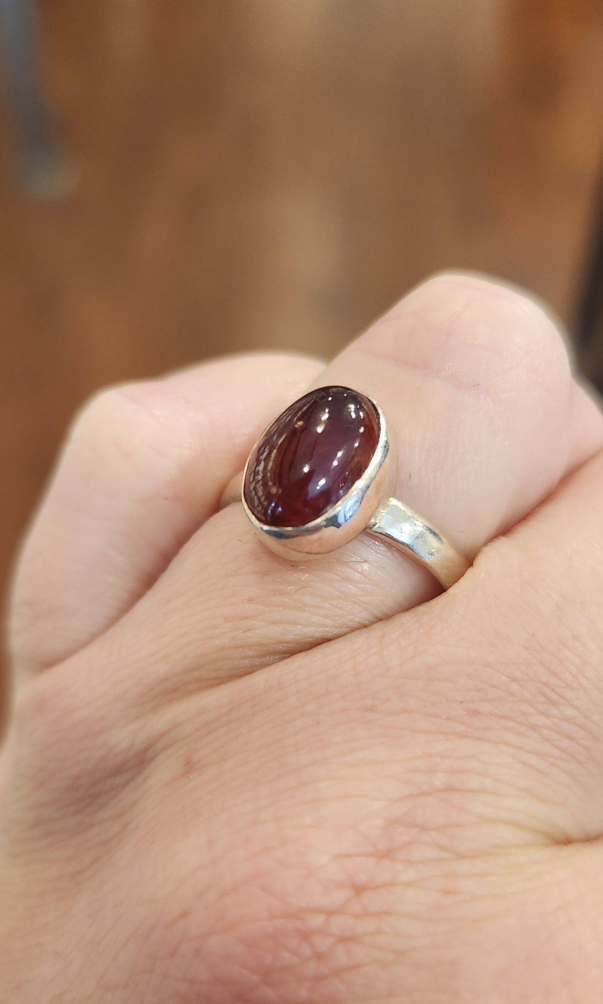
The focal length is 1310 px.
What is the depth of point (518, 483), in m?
0.117
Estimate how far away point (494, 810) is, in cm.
10.1
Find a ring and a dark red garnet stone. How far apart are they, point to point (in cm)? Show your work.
Ring: pixel (336, 485), depth ≈ 10.8 cm
Dark red garnet stone: pixel (311, 456), depth ≈ 10.9 cm
Gap in the image plane ≈ 0.3 cm
Depth gap = 10.9 − 10.8 = 0.1 cm
Straight-line distance = √(gap in the image plane² + depth gap²) = √(0.3² + 0.1²) = 0.3 cm
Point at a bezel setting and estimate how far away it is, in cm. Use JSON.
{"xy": [334, 516], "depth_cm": 10.7}
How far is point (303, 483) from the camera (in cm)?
10.8
